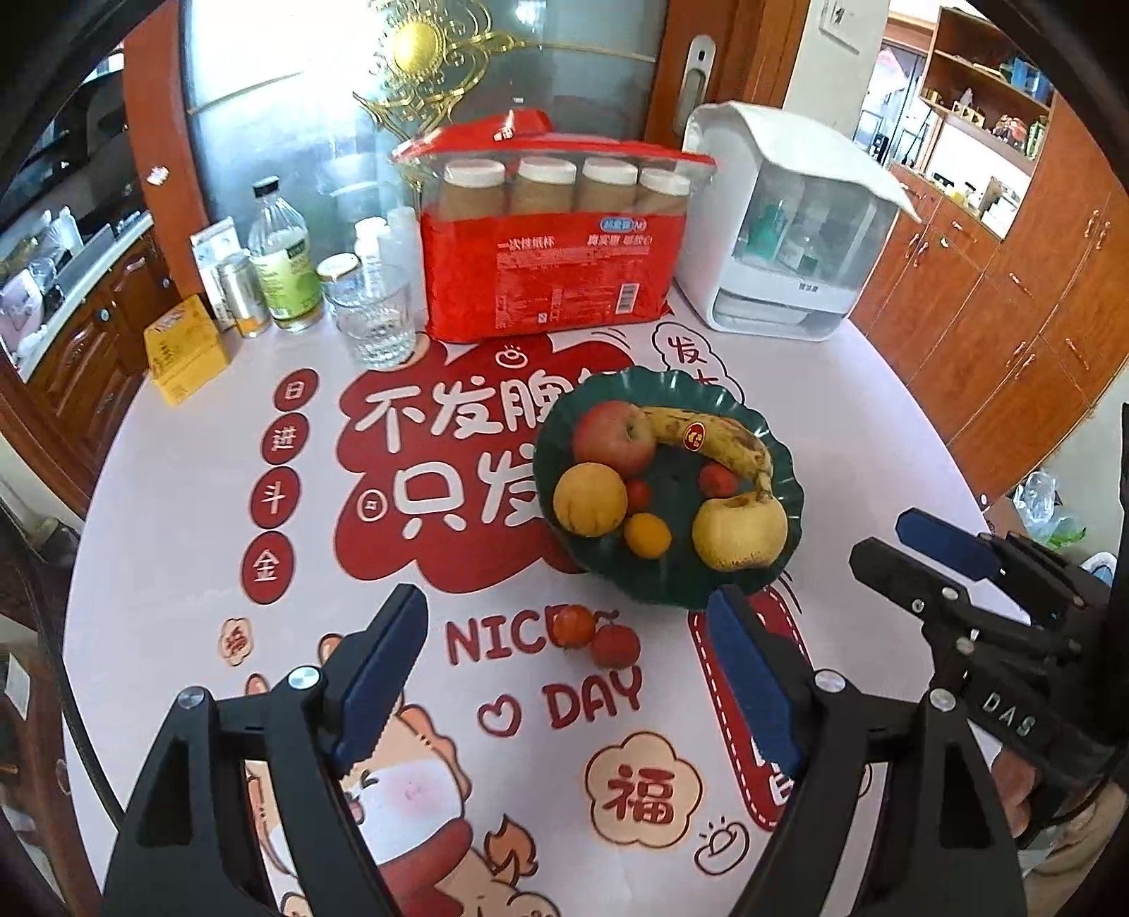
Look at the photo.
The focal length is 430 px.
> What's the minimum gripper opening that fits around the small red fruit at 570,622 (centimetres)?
approx. 3.1 centimetres
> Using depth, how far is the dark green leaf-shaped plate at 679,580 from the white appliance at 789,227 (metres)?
approx. 0.427 metres
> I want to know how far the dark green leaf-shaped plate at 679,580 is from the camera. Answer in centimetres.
approx. 30.9 centimetres
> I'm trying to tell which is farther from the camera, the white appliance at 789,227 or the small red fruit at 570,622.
the white appliance
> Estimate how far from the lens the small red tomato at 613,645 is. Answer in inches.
approx. 10.4 inches
